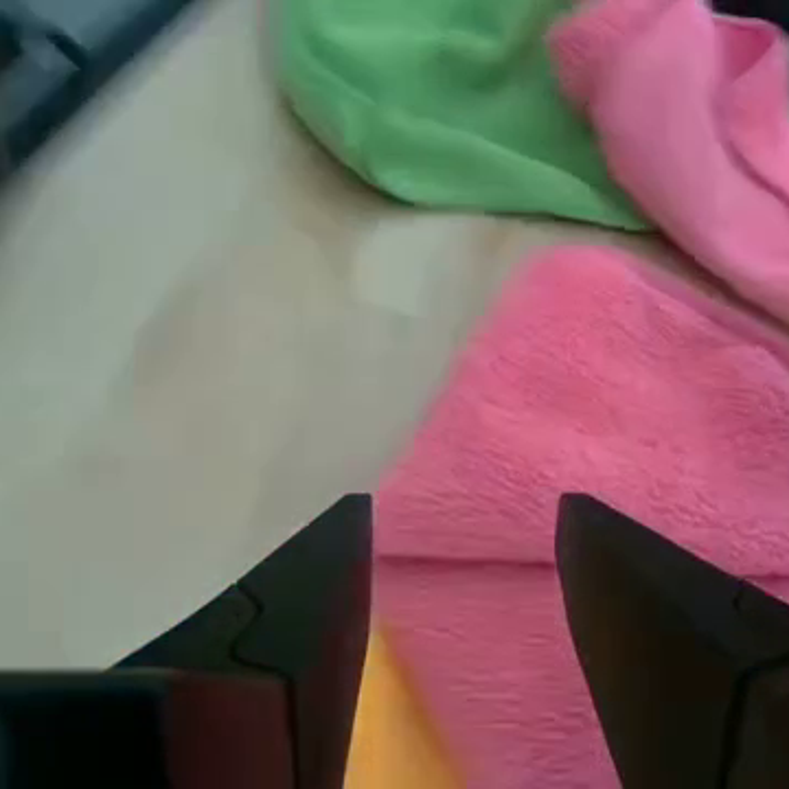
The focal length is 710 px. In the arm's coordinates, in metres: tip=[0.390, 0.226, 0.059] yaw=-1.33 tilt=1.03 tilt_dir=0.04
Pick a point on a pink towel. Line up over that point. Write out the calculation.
Pink towel: at (630, 397)
Going straight down, the gripper lands at: (350, 657)
Gap right in the picture: about 0.056 m
Gap up in the picture: about 0.056 m
Picture right, in the arm's axes = (cos(yaw), sin(yaw)) = (cos(-1.33), sin(-1.33)) = (0.238, -0.971)
Picture up, in the arm's axes = (-sin(yaw), cos(yaw)) = (0.971, 0.238)
Move = gap right * picture right + gap up * picture up = 0.056 * (0.238, -0.971) + 0.056 * (0.971, 0.238) = (0.068, -0.041) m
Goal = tip + move = (0.390, 0.226) + (0.068, -0.041) = (0.458, 0.185) m
Distance to move = sqrt(0.068^2 + (-0.041)^2) = 0.079 m
Lined up to begin with (within 0.02 m)? 0.079 >= 0.02, so no
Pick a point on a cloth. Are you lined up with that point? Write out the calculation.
Cloth: at (417, 79)
Going straight down, the gripper lands at: (350, 657)
Gap right in the picture: about 0.009 m
Gap up in the picture: about 0.215 m
Picture right, in the arm's axes = (cos(yaw), sin(yaw)) = (cos(-1.33), sin(-1.33)) = (0.238, -0.971)
Picture up, in the arm's axes = (-sin(yaw), cos(yaw)) = (0.971, 0.238)
Move = gap right * picture right + gap up * picture up = 0.009 * (0.238, -0.971) + 0.215 * (0.971, 0.238) = (0.211, 0.042) m
Goal = tip + move = (0.390, 0.226) + (0.211, 0.042) = (0.601, 0.268) m
Distance to move = sqrt(0.211^2 + 0.042^2) = 0.215 m
Lined up (within 0.02 m)? 0.215 >= 0.02, so no
